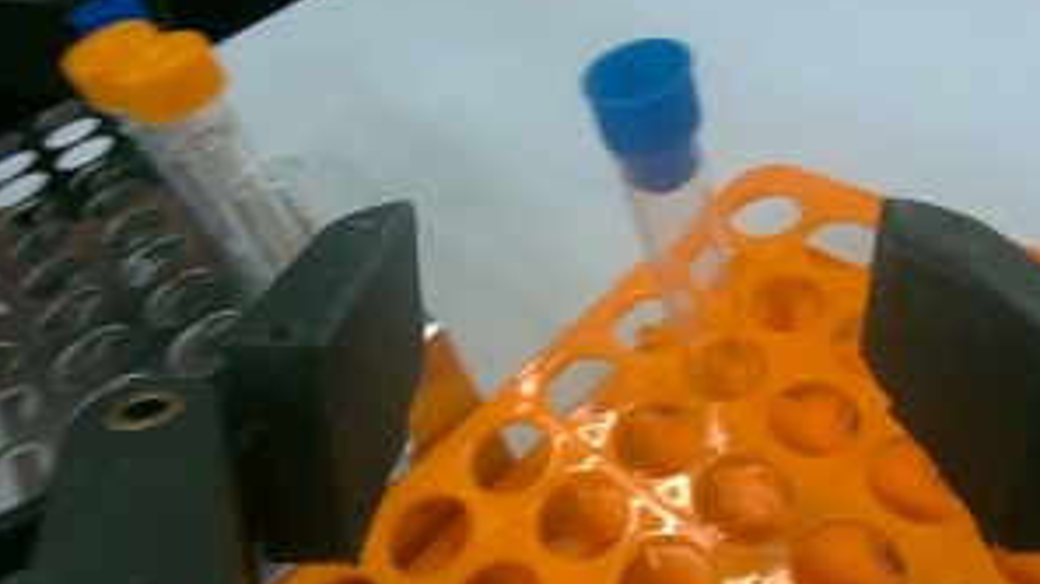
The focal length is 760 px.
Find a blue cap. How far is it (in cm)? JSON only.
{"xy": [639, 82], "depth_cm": 11.0}
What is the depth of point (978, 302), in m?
0.077
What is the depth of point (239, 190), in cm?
14.5
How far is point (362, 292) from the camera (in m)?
0.078
